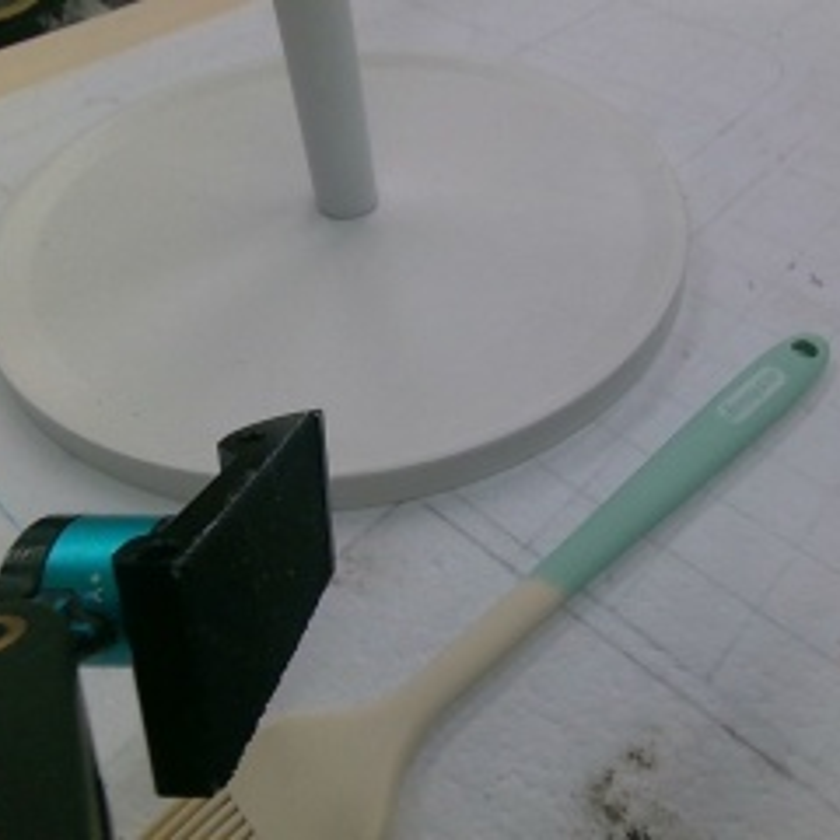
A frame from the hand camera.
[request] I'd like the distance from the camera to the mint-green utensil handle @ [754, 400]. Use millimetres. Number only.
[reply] 192
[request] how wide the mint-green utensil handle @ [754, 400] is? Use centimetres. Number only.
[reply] 1.3
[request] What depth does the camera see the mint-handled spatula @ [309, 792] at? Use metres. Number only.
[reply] 0.132
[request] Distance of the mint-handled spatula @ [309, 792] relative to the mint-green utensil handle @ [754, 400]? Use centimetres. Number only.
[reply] 13.3
